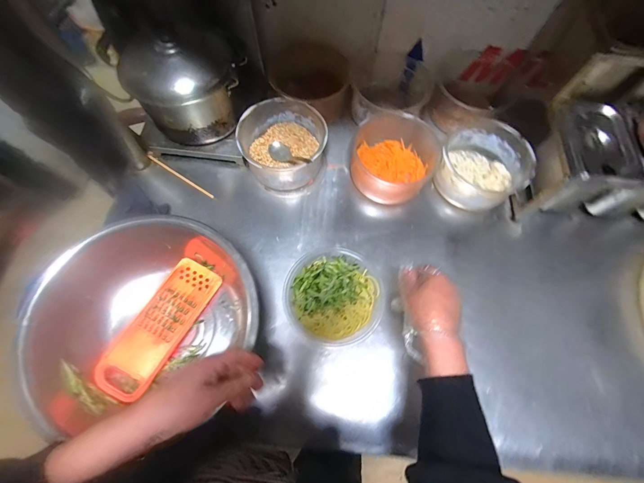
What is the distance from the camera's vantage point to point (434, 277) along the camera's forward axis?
0.42 metres

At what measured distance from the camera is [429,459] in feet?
1.12

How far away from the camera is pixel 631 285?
0.62m

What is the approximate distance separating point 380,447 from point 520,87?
0.85 meters

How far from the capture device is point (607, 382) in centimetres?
53.4

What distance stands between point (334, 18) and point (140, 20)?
0.41 metres

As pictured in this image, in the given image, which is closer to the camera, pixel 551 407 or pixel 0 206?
pixel 551 407

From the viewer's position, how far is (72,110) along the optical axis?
628 millimetres

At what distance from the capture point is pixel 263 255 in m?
0.61

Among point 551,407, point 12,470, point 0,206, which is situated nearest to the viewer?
point 12,470

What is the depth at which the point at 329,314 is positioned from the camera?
49.9 cm

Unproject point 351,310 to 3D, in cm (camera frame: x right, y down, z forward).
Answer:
(5.0, 11.6, 51.2)

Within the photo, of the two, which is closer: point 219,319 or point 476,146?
point 219,319

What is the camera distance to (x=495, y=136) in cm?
65.7

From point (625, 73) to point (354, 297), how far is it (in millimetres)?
601

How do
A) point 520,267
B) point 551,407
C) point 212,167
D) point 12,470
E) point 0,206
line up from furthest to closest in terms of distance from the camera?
point 0,206
point 212,167
point 520,267
point 551,407
point 12,470

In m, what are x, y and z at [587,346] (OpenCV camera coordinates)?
(0.481, 0.190, 0.553)

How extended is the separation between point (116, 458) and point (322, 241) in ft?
1.44

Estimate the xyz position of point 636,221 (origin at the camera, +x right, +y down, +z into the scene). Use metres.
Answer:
(0.689, -0.044, 0.668)

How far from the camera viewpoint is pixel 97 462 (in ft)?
0.91

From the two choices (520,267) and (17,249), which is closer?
(520,267)

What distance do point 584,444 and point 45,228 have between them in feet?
6.57

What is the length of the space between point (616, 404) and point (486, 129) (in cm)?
55.5
